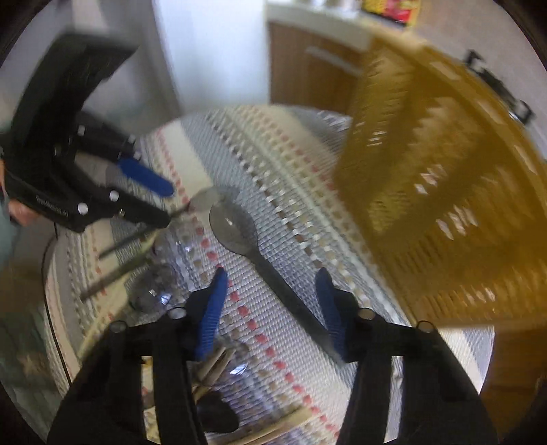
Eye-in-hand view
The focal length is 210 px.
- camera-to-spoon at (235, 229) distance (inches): 7.1
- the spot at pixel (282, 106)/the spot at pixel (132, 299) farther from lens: spot at pixel (282, 106)
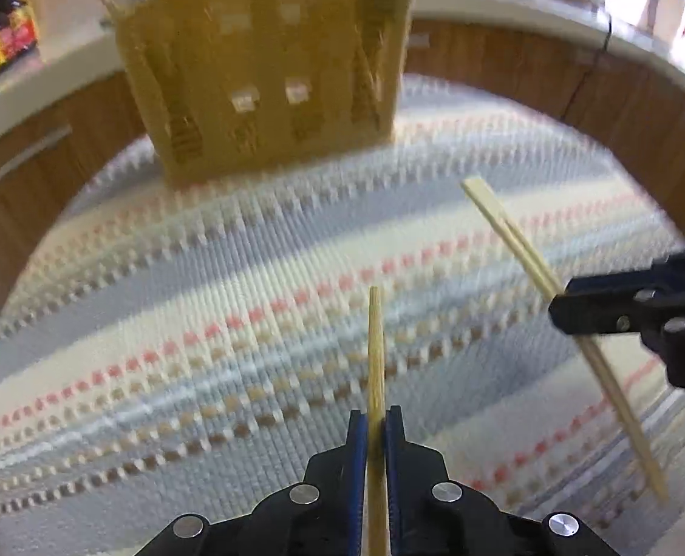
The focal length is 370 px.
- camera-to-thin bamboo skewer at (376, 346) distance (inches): 5.7
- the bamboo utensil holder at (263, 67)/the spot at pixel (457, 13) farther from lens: spot at pixel (457, 13)
